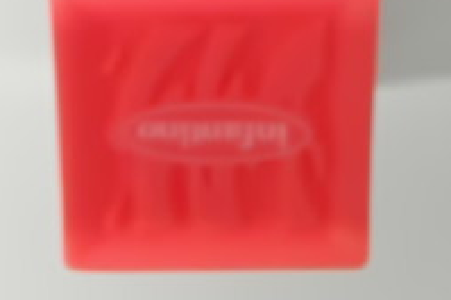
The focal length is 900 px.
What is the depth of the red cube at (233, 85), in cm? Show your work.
Actual size ≈ 5.4 cm
Edge pixels: (58, 85), (374, 85)
Size in the image = 374 − 58 = 316 px
Distance from the camera = focal length × actual size ÷ size in the image = 900 × 5.4 ÷ 316 = 15.4 cm
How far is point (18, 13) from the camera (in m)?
0.260
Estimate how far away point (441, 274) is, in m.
0.286
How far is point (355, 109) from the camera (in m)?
0.157
